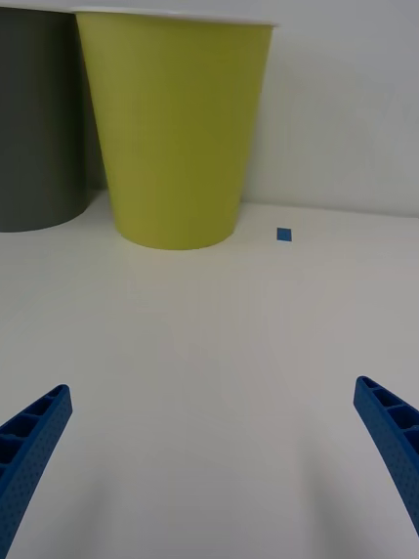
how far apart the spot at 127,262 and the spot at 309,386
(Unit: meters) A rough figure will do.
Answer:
0.23 meters
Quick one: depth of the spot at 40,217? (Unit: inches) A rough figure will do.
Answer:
18 inches
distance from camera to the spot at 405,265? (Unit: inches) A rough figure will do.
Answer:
18 inches
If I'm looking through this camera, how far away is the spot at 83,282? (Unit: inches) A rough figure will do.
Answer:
15 inches
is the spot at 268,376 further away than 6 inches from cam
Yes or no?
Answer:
Yes
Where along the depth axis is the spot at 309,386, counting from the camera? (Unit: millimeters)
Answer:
279 millimeters
